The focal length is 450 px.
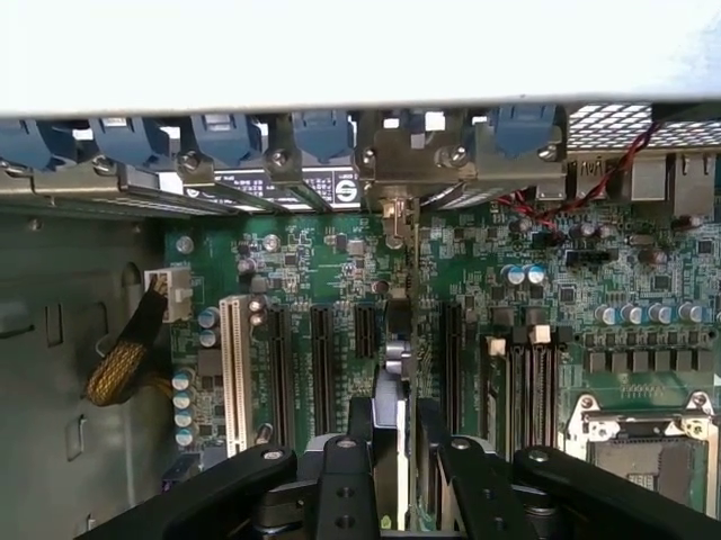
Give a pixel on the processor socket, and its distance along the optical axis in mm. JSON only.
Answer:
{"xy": [643, 432], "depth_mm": 214}

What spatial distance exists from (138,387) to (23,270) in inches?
3.12

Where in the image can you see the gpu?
[391, 372]

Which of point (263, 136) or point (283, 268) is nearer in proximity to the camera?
point (263, 136)

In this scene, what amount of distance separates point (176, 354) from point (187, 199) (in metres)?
0.104

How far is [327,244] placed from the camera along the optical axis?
0.212m

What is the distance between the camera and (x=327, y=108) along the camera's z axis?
61mm

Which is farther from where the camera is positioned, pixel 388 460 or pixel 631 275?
pixel 631 275

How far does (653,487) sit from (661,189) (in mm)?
148

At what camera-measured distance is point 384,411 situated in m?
0.134

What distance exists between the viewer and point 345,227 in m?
0.211

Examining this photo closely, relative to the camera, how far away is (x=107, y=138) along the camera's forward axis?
89 millimetres

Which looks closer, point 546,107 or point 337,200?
point 546,107

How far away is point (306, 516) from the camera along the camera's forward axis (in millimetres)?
96

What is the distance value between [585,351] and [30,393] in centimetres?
22.5

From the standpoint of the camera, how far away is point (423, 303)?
8.38 inches

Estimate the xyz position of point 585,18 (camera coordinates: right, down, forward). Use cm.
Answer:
(3.0, -3.4, 5.8)

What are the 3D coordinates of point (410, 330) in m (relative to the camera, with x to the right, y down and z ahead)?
(0.018, 0.019, 0.153)

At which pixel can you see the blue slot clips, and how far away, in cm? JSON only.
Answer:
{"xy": [224, 140], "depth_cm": 8.9}

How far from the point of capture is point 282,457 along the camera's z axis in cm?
9.9
